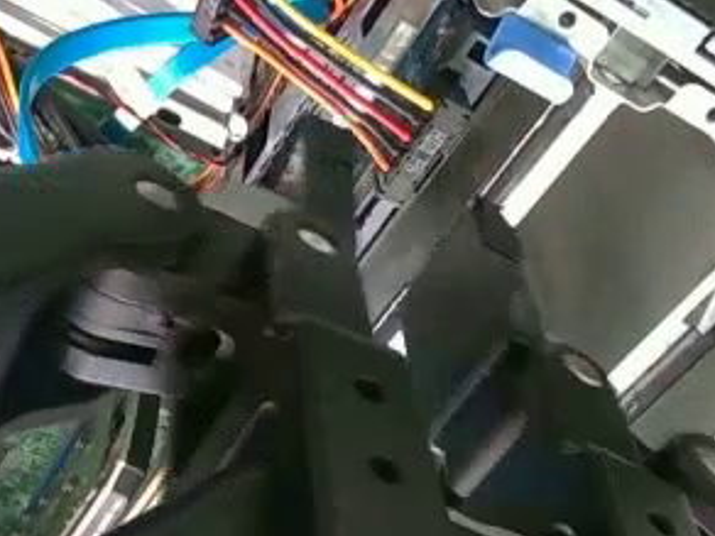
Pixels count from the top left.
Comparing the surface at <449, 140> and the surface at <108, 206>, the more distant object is the surface at <449, 140>.
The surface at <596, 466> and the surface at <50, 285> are 5.8 cm apart.
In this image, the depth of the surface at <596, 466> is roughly 10.1 cm.
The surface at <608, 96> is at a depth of 18.7 cm.
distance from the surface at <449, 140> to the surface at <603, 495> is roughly 10.4 cm
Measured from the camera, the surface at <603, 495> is 9.7 cm away.
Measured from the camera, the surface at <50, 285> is 9.4 cm away.
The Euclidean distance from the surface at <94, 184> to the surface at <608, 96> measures 11.4 cm.
